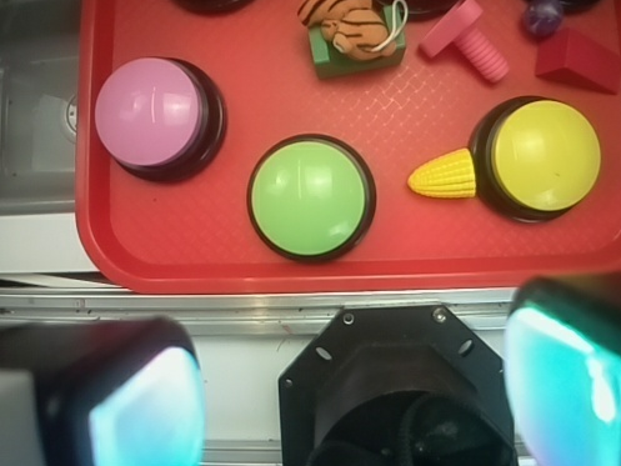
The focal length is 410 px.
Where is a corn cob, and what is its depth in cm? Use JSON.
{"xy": [445, 176], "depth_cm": 26.8}
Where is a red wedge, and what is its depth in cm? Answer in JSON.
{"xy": [579, 61], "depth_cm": 28.1}
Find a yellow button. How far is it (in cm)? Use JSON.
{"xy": [545, 155], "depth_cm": 25.7}
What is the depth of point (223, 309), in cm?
28.2
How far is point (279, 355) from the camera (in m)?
0.287
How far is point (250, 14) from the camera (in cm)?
29.3
